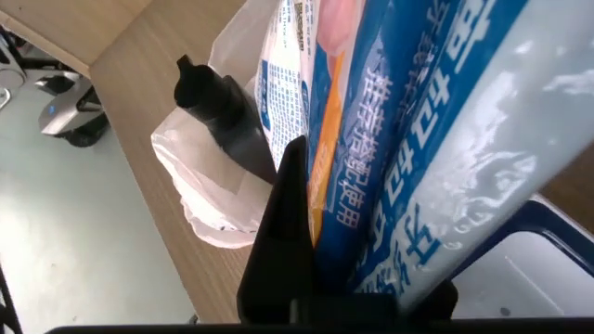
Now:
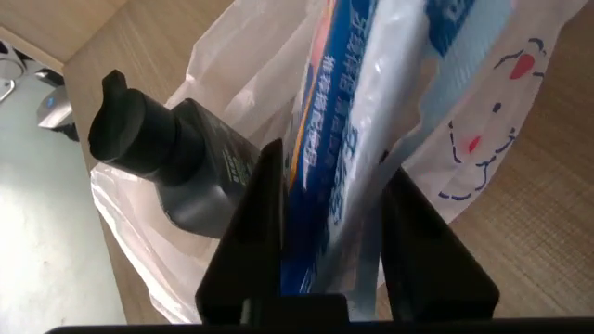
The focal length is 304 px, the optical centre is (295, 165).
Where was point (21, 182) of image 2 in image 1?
[23, 190]
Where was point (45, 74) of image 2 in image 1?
[45, 83]
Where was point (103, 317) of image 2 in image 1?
[114, 312]
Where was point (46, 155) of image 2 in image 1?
[47, 162]
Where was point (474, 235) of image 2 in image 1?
hidden
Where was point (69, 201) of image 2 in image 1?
[73, 205]
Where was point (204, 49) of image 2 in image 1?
[222, 45]
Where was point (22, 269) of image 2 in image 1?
[30, 273]
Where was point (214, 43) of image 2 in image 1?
[230, 40]
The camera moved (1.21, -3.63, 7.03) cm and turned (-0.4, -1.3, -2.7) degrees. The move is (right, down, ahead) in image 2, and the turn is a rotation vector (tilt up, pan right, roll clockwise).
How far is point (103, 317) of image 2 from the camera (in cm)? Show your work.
Match in image 1: (114, 312)
Lens distortion: small
With the camera's turn undone = (114, 312) rotated by (0.4, 1.3, 2.7) degrees = (117, 299)
Shift in y = 299 - 317 = -18 px
Pixels from centre = 299 - 165 = 134 px
Depth = (focal length * move down - pixels from centre * move ahead) / shift = (304 * (-3.63) - 134 * 7.03) / (-18) = (-1103.52 - 942.02) / (-18) = -2045.54 / (-18) = 113.6 cm
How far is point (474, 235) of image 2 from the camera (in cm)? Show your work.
Match in image 1: hidden, so can't triangulate
Depth: about 16.6 cm
